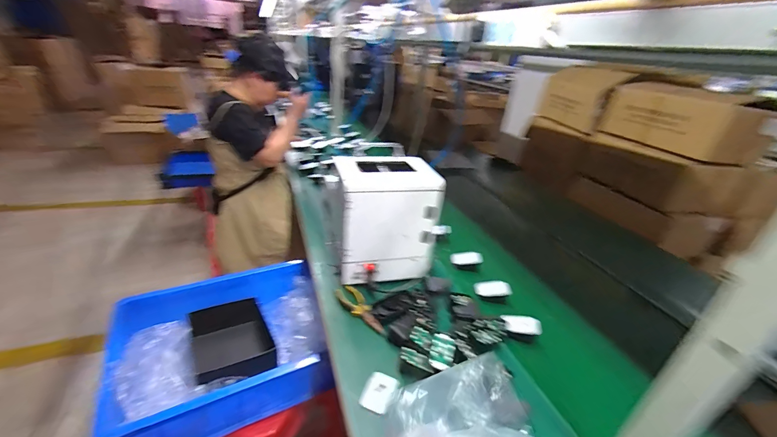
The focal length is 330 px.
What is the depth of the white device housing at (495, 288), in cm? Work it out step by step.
Edge pixels: (474, 290), (511, 288)
Real size parallel to the image plane ≈ 9.0 cm
Apparent size = √((511 - 474)² + (290 - 288)²) = 37 px
Depth = focal length × real size / apparent size = 330 × 9.0 / 37 = 80.3 cm
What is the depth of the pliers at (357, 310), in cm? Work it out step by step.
Edge pixels: (337, 289), (386, 333)
Real size parallel to the image plane ≈ 14.5 cm
Apparent size = √((386 - 337)² + (333 - 289)²) = 66 px
Depth = focal length × real size / apparent size = 330 × 14.5 / 66 = 72.5 cm
